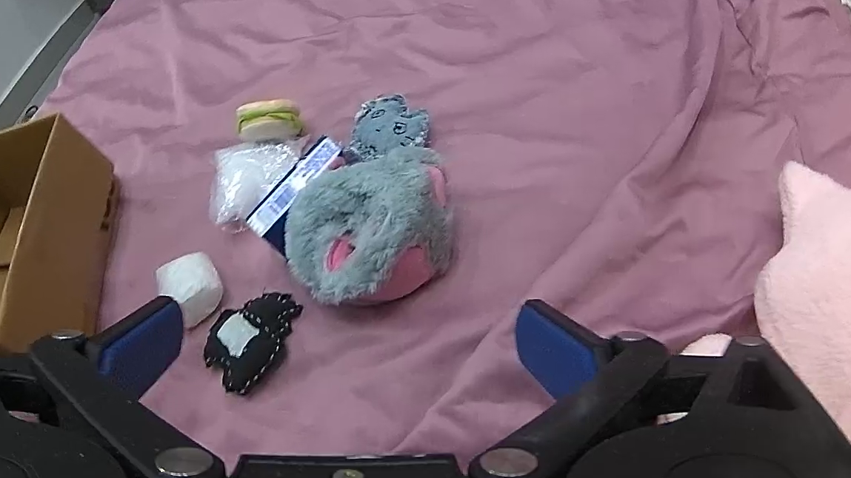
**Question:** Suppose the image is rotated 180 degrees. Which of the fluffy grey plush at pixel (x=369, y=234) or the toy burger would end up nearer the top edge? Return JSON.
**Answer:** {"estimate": "the fluffy grey plush"}

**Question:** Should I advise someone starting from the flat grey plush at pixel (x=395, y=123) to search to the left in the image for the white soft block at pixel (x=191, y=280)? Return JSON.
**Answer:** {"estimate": "yes"}

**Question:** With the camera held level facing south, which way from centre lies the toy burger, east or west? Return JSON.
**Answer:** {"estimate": "east"}

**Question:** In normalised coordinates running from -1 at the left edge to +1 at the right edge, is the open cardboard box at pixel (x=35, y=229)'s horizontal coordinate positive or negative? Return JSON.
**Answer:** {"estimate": "negative"}

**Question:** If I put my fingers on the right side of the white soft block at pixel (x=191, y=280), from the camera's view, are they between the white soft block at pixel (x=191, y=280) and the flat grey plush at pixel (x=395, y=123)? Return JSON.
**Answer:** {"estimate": "yes"}

